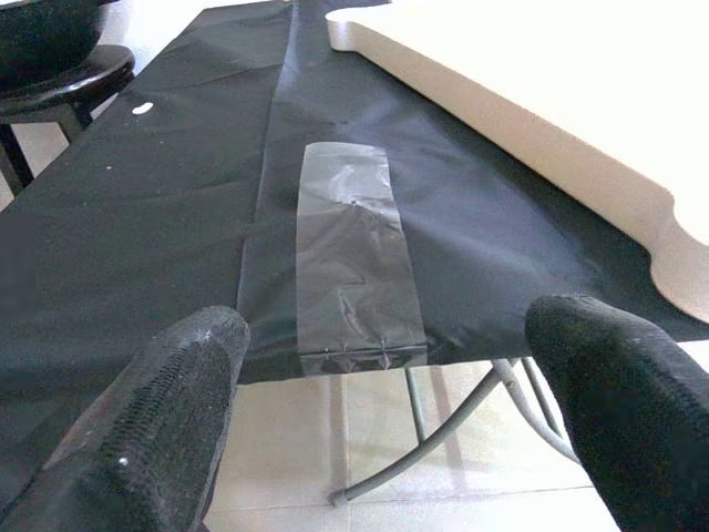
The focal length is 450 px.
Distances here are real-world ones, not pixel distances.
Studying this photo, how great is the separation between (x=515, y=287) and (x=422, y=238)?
0.164 feet

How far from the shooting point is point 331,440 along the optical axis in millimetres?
883

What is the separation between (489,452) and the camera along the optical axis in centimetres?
83.5

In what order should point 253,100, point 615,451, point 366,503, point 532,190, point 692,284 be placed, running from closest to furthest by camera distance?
point 615,451
point 692,284
point 532,190
point 253,100
point 366,503

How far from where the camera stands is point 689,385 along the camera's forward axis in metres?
0.062

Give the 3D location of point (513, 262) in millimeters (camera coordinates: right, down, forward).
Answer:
(72, 0, 212)

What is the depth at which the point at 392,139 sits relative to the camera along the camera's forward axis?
0.314 m

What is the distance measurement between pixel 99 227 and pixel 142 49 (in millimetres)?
704

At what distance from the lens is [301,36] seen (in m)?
0.577

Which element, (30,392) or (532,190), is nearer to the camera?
(30,392)

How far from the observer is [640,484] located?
66 millimetres

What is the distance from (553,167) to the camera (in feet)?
0.845

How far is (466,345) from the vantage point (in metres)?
0.181

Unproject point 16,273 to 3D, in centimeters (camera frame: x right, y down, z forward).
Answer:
(-18.5, 0.7, 23.8)

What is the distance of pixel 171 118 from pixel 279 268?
0.825ft

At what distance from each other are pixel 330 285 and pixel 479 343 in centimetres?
6.9

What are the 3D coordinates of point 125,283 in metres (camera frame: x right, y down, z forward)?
(-0.118, 0.011, 0.223)

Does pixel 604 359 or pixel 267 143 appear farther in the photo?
pixel 267 143

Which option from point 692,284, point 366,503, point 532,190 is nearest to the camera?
point 692,284

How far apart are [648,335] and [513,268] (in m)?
0.139

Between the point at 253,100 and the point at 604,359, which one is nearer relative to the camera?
the point at 604,359

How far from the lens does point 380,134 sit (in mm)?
320

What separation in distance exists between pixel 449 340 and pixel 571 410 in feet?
0.319
